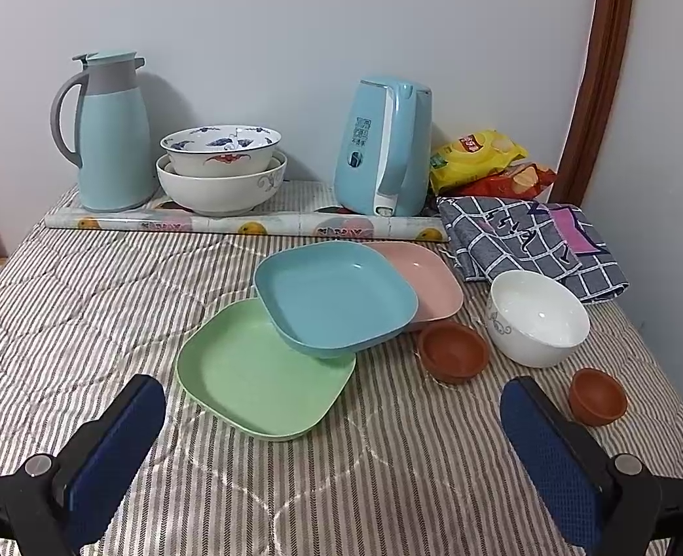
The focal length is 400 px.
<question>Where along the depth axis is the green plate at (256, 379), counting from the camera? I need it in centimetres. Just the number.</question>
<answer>35.3</answer>
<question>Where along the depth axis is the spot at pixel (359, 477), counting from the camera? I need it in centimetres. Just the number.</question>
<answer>28.9</answer>
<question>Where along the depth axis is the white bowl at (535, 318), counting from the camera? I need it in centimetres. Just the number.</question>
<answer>43.3</answer>
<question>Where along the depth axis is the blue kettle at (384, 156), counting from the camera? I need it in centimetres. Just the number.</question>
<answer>52.7</answer>
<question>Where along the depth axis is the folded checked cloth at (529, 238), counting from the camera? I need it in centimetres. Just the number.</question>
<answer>53.7</answer>
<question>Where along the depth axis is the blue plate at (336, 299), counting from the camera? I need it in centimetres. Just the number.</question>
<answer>40.2</answer>
